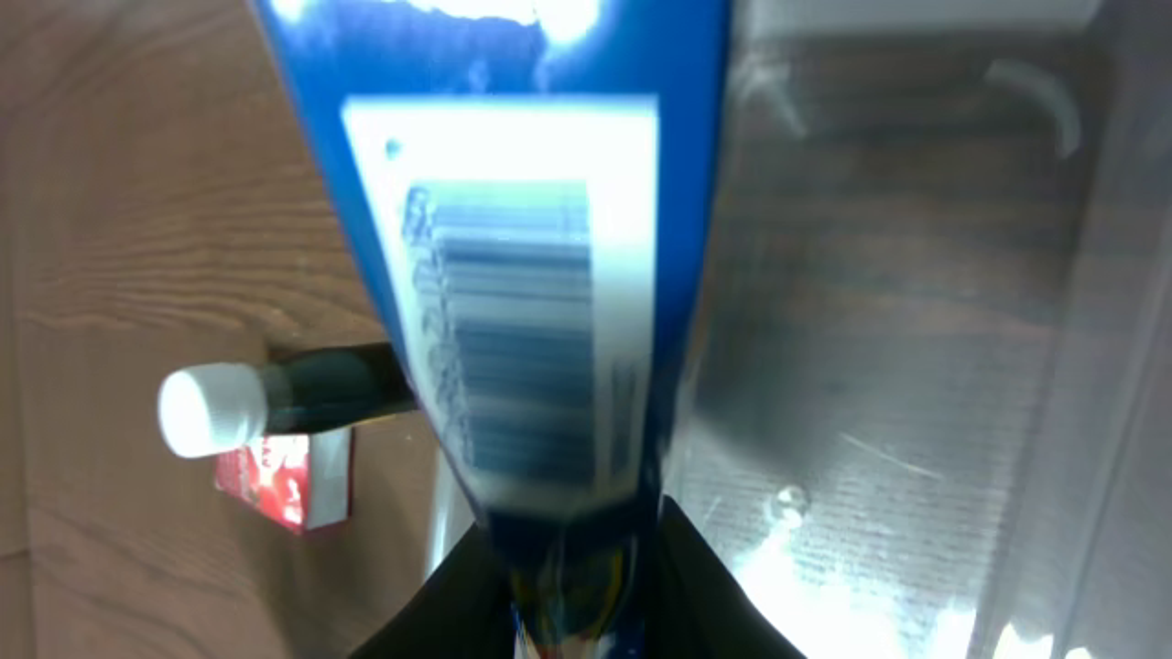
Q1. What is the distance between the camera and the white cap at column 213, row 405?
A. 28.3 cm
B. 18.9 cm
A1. B. 18.9 cm

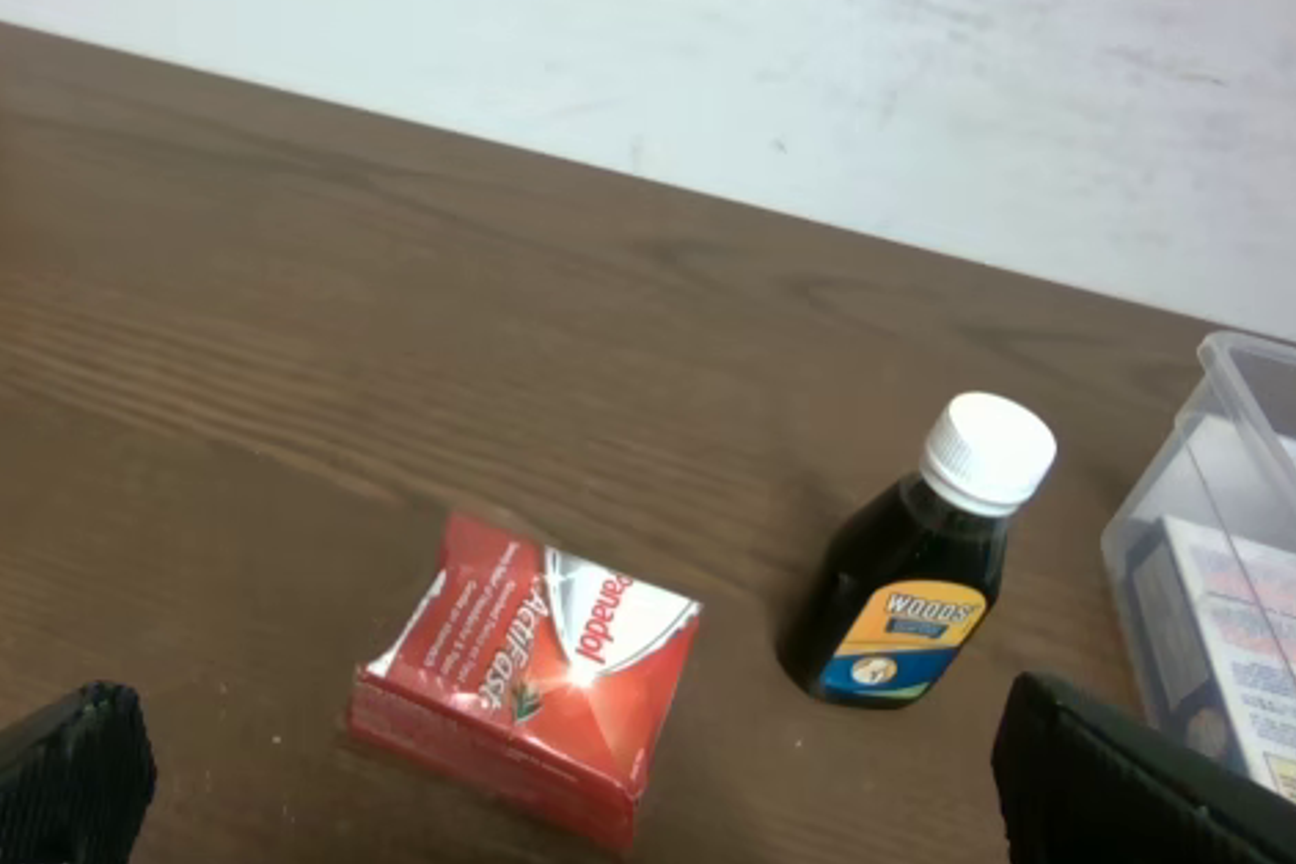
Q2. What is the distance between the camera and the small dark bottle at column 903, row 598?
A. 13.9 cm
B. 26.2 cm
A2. B. 26.2 cm

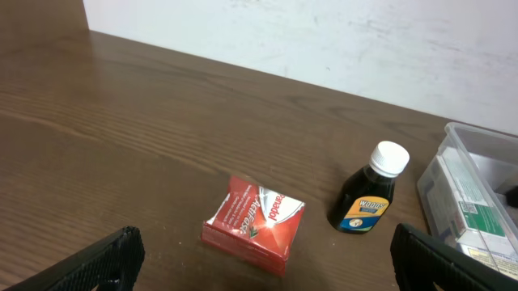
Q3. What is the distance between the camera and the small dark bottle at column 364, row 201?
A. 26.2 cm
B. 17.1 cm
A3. A. 26.2 cm

